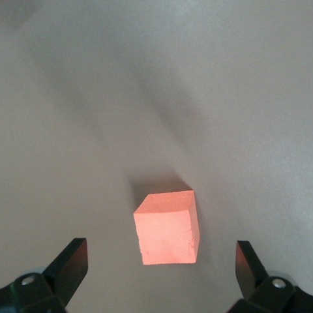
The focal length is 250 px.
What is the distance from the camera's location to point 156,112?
0.980ft

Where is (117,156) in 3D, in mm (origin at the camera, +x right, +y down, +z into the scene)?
(-48, 0, 321)

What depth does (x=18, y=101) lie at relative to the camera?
13.32 inches

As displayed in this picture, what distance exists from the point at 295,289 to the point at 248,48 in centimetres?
23.9

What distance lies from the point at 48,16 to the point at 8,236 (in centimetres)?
30.7

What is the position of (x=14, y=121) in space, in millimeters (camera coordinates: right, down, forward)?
(-185, -46, 345)

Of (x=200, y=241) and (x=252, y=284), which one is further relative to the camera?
(x=200, y=241)

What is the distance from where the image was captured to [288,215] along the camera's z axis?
28.6 centimetres

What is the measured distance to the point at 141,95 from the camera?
29.8cm

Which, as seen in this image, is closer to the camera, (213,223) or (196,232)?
(196,232)

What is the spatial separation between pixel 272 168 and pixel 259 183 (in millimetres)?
23

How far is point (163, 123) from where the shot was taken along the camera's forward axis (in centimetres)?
29.9

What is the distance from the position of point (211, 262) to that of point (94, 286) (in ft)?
0.579

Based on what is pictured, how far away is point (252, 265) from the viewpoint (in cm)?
11.7

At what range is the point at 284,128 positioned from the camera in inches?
10.54

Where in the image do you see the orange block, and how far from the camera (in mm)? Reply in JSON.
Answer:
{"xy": [166, 228], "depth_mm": 261}

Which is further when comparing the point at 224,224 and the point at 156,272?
the point at 156,272

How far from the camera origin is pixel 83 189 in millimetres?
342
